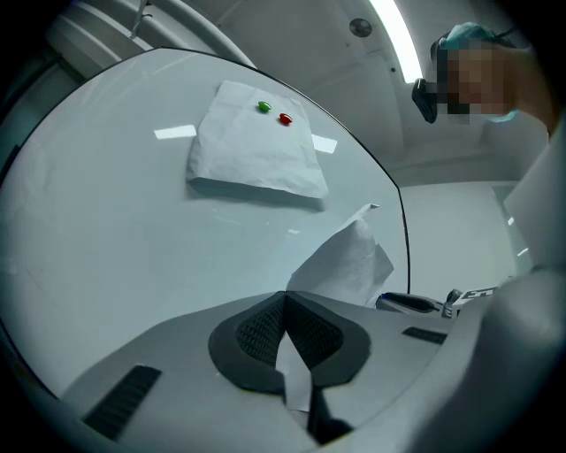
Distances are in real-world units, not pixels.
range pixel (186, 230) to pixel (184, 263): 33 millimeters
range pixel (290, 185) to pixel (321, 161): 118 millimeters
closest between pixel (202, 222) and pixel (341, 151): pixel (202, 222)
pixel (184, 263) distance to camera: 110 millimeters
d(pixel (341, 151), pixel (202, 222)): 353 millimeters
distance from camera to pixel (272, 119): 218 millimeters
